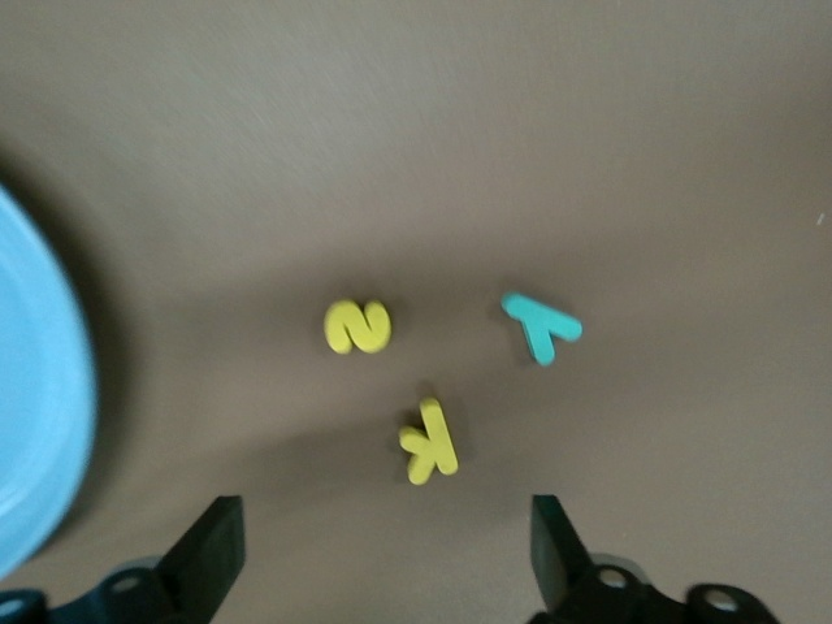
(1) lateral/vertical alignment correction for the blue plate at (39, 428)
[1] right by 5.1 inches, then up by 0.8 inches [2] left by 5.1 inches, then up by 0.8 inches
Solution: 2
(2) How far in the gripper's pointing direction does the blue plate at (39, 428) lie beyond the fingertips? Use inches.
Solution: 0.8 inches
